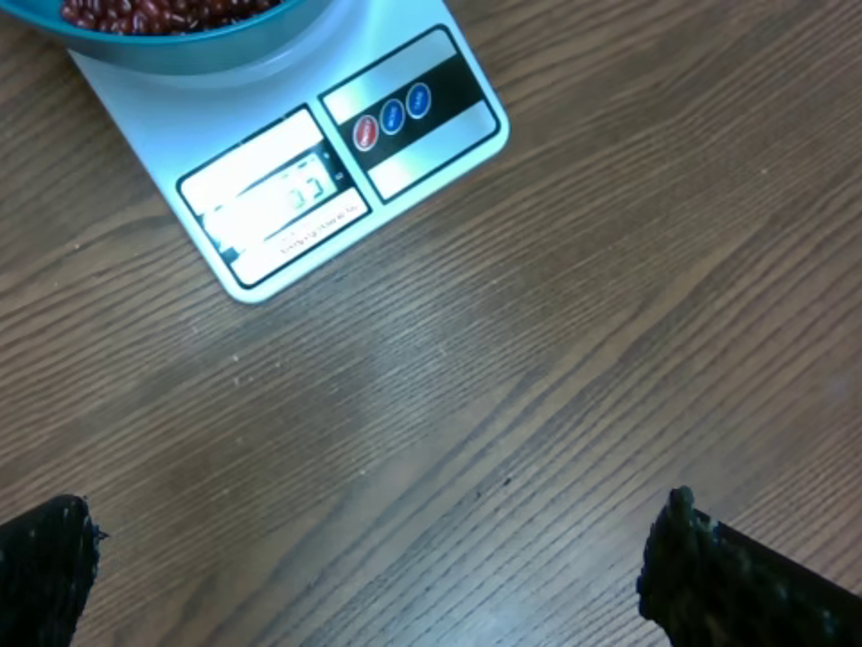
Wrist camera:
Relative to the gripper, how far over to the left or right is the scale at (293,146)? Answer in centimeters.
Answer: Estimate: 3.8 centimeters left.
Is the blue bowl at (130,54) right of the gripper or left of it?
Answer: Pretty sure it's left.
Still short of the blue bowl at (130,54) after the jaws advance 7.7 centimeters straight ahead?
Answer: Yes
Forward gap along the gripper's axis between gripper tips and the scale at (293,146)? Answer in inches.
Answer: 7.7 inches along the approach axis.
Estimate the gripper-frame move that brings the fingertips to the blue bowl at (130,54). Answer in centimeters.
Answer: Move the gripper 8.4 centimeters left, 6.8 centimeters up and 14.3 centimeters forward.
